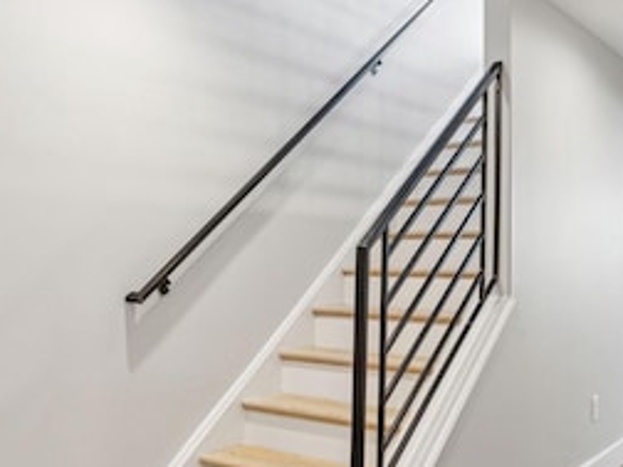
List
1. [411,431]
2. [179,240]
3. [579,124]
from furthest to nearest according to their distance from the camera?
1. [579,124]
2. [179,240]
3. [411,431]

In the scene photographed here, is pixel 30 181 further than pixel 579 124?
No

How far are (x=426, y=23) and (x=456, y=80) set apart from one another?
438mm

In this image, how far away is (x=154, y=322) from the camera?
9.29 ft

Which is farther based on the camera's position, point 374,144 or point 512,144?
point 374,144

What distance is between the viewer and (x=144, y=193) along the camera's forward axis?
9.16ft

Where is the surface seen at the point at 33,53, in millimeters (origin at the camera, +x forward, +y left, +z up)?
(2516, 856, 562)

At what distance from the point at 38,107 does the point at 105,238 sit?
0.47m

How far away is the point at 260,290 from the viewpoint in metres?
3.22

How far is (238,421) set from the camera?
3.08m

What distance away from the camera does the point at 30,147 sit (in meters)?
2.50

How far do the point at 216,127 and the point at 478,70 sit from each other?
2.23 metres

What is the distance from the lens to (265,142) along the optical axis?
3221mm

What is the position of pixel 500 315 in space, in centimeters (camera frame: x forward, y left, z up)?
(288, -76, -32)

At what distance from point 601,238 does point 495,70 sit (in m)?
1.34

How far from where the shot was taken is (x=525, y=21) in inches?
123

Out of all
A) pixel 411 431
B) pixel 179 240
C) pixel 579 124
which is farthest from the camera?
pixel 579 124

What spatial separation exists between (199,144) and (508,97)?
48.9 inches

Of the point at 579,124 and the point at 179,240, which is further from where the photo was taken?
the point at 579,124

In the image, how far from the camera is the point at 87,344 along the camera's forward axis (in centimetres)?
263

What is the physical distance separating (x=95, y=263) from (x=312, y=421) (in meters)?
0.98

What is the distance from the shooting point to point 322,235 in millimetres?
3534

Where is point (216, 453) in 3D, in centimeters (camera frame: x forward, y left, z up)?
(297, 36, -87)
